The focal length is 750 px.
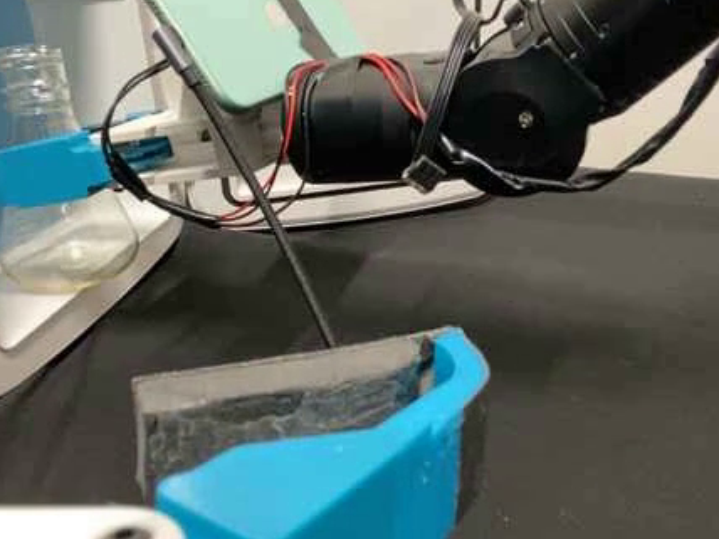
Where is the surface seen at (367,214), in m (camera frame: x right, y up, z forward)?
(0.006, 0.045, 0.613)

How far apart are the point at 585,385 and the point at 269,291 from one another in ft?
0.708

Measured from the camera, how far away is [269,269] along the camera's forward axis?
53.9 cm

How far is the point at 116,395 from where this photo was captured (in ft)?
1.325

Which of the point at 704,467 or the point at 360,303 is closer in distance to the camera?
the point at 704,467

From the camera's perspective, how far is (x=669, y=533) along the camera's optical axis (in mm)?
302

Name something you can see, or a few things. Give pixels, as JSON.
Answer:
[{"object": "flask", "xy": [59, 212]}]

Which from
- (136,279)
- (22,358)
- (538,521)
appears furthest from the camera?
(136,279)

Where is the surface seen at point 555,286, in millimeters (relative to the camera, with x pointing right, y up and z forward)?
(129, -11, 496)

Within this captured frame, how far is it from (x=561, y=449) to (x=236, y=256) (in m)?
0.298

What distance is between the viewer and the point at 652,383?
39.3 cm

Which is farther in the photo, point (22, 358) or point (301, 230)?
point (301, 230)

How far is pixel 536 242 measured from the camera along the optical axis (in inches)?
22.08

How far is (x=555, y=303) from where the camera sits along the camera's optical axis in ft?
1.559

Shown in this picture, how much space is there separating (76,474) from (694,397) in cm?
30.2

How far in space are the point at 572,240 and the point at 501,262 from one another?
0.214 ft

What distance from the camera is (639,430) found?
1.180ft

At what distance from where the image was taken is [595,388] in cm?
39.0
